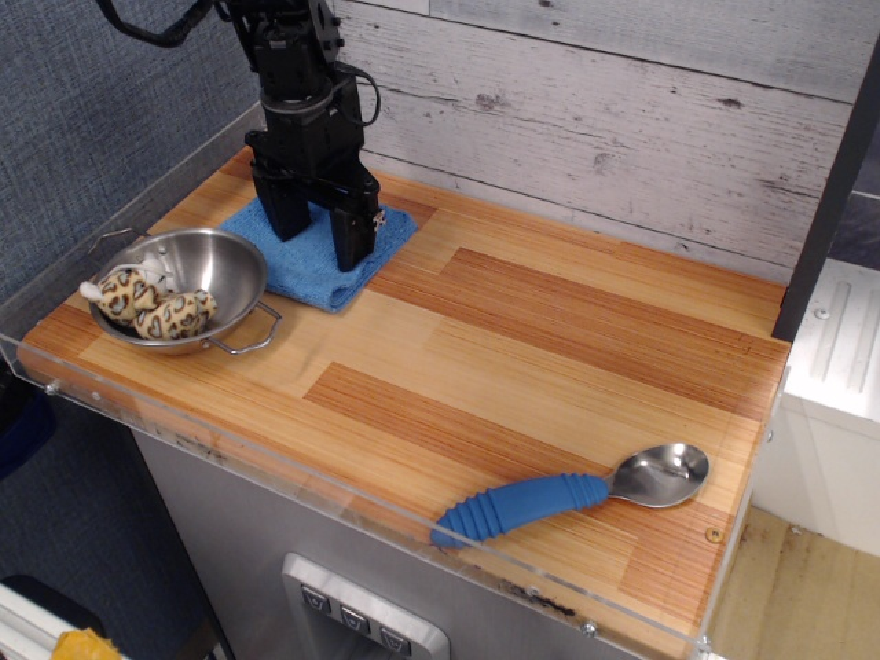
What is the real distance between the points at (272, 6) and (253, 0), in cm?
1.2
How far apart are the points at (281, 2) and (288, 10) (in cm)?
1.6
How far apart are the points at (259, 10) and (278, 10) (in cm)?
1.0
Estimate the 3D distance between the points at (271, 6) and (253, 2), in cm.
1.0
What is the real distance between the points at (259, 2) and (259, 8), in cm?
1.4
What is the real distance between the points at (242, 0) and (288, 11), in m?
0.026
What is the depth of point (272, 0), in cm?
38.8
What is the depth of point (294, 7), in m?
0.401
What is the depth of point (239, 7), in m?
0.417
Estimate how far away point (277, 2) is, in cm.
39.1
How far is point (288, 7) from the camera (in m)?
0.401
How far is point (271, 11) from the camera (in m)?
0.410
